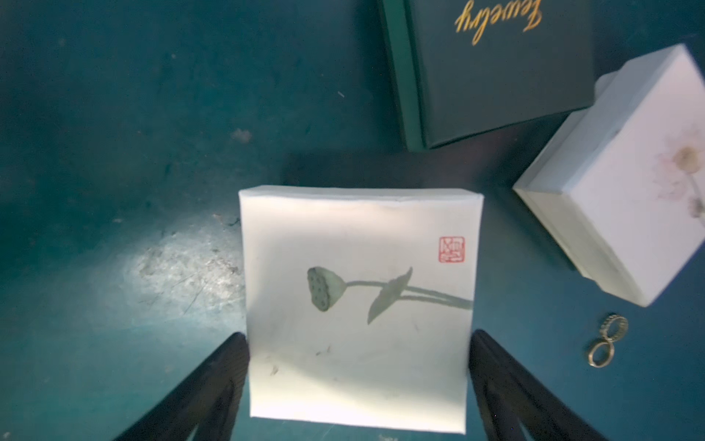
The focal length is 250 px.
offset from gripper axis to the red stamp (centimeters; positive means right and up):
+4, +4
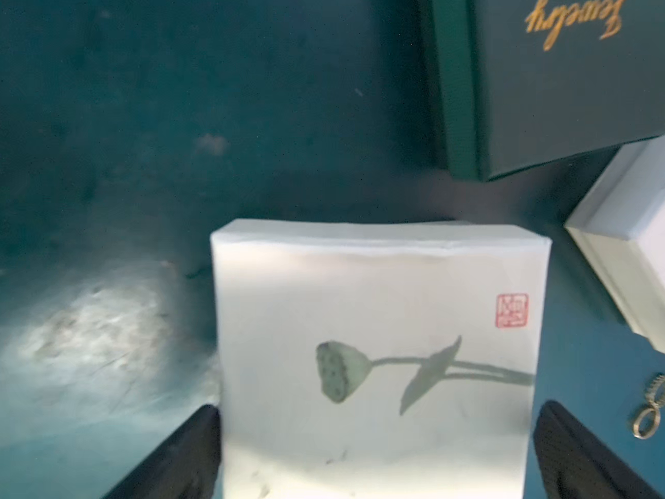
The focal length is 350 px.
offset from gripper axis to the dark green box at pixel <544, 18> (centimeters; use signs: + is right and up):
+5, +10
